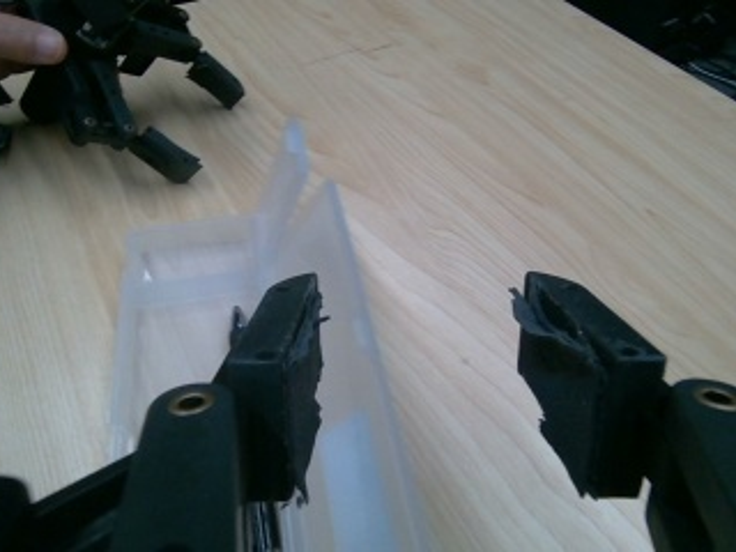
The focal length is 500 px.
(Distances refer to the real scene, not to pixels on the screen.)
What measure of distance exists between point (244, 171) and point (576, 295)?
0.29 meters

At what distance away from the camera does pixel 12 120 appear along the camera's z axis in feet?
1.21

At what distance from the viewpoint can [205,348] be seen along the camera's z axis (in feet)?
0.86

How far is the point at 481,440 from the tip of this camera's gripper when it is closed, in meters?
0.15

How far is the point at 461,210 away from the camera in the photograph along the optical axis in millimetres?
333

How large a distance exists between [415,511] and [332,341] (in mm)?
93

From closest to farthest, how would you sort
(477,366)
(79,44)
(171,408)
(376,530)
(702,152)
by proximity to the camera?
(171,408) → (376,530) → (477,366) → (79,44) → (702,152)

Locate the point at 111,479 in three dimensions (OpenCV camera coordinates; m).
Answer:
(-0.033, 0.026, 0.064)

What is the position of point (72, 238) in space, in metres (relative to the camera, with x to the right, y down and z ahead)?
(-0.178, -0.023, 0.304)

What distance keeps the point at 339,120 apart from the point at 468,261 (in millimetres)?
161

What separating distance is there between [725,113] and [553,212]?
221mm

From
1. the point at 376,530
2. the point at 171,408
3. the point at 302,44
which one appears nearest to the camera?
the point at 171,408

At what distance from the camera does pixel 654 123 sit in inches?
15.88

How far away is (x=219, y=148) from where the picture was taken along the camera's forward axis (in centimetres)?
36.1

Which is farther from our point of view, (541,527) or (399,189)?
(399,189)

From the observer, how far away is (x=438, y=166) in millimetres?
359

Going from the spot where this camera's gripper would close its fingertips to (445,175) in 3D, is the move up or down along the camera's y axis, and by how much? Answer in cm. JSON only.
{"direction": "up", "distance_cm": 7.7}

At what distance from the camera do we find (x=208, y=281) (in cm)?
28.9

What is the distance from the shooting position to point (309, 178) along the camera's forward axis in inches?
13.61

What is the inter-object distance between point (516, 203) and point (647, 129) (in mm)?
154

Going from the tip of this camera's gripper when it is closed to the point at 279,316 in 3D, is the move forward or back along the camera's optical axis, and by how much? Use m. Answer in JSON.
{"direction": "back", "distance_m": 0.026}

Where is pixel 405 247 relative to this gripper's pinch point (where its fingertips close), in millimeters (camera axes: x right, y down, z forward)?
(12, -24, 199)

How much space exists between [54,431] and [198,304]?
3.50 inches

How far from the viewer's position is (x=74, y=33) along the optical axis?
29.3cm

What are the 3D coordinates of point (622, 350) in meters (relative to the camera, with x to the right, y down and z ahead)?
(0.037, 0.011, 0.072)

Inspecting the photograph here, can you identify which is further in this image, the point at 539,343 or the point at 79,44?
the point at 79,44
